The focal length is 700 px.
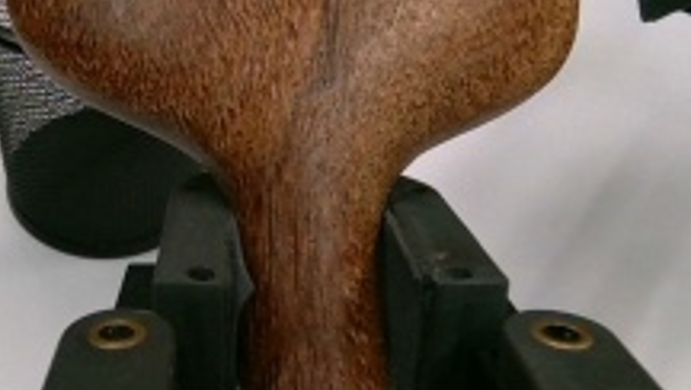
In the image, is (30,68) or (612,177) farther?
(612,177)

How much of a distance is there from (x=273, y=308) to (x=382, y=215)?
0.02m

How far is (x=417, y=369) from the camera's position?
79mm

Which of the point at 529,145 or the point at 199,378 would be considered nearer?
the point at 199,378

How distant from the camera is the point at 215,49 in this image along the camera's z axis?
0.275 feet

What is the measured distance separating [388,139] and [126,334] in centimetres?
4.1

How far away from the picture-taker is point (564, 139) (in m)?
0.37

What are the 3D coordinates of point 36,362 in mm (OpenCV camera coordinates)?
(-107, 58, 226)

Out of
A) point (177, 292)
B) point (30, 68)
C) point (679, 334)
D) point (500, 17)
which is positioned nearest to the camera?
point (177, 292)

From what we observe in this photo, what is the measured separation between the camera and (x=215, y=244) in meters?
0.08

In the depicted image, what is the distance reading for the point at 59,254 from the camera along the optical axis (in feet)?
0.85

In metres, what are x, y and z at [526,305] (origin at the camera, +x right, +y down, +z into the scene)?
(0.072, 0.045, 0.290)

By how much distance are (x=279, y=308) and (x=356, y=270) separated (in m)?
0.01

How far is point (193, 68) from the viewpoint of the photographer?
8.3cm

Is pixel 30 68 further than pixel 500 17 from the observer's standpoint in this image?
Yes

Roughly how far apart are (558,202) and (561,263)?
0.04 m

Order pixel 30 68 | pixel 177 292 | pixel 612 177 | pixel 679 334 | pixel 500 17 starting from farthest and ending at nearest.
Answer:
1. pixel 612 177
2. pixel 679 334
3. pixel 30 68
4. pixel 500 17
5. pixel 177 292

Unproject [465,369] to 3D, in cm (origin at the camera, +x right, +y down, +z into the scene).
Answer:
(1.3, 2.0, 8.0)

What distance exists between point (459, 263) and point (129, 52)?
46 mm

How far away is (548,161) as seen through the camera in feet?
1.17

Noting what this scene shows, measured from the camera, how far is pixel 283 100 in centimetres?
8.6

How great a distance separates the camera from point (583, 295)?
0.986 ft
